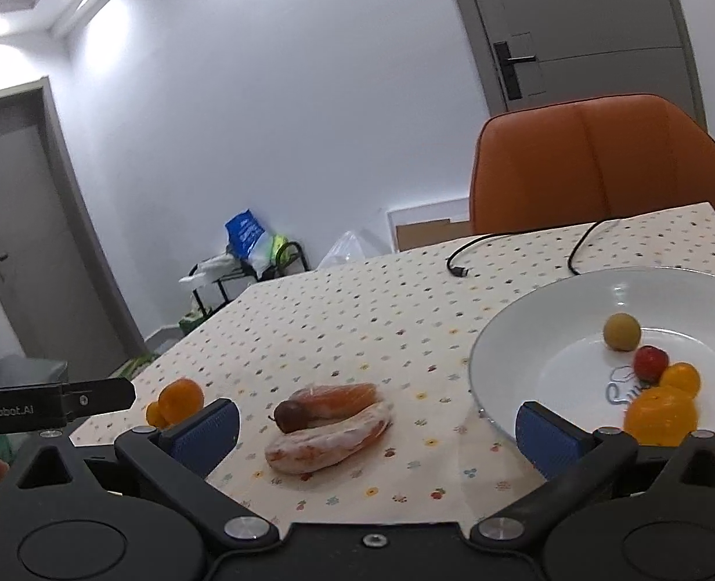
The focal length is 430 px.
Q1. Is it the case that point (703, 206) lies farther from the camera than point (53, 321)?
A1. no

Q2. Is it the case that point (451, 53) lies farther from the camera than point (535, 206)?
A2. yes

Q3. Is it the case that point (235, 11) lies farther from the camera than point (165, 331)?
A3. no

